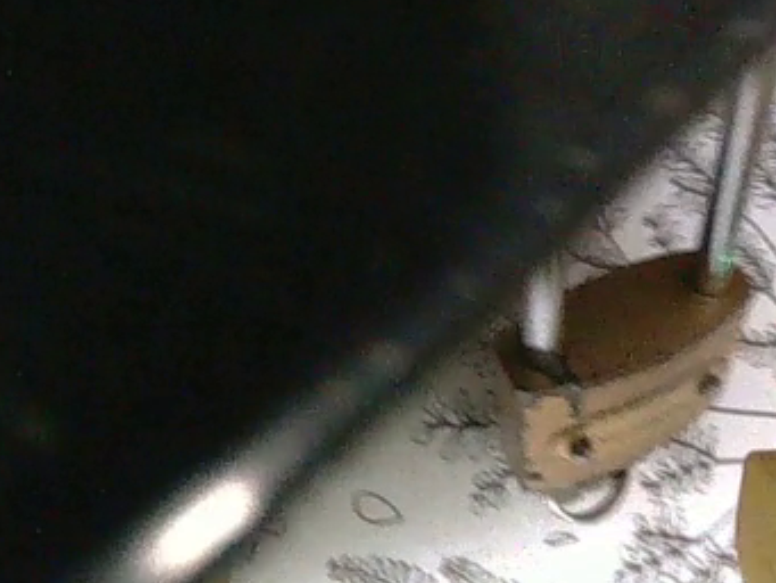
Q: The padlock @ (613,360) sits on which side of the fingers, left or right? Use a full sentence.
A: In the photo, the padlock @ (613,360) is found to the right of the gripper.
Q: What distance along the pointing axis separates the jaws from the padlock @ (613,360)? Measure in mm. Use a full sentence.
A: In the gripper's forward direction, the gap from the tips to the padlock @ (613,360) measures 8 millimetres.
